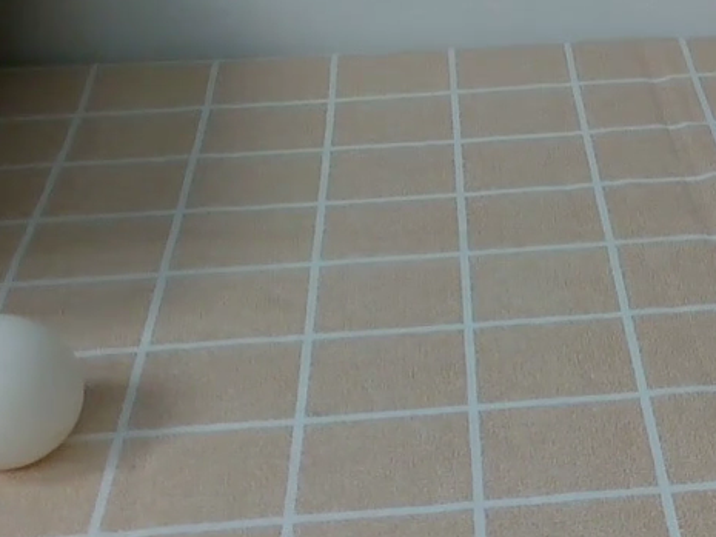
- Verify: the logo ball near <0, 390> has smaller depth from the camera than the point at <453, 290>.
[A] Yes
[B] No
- A
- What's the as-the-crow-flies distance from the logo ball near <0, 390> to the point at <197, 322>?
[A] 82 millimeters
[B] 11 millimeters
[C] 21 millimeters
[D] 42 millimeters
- A
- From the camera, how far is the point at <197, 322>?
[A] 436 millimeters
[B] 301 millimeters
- A
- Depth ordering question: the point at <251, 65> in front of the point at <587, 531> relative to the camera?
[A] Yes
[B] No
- B
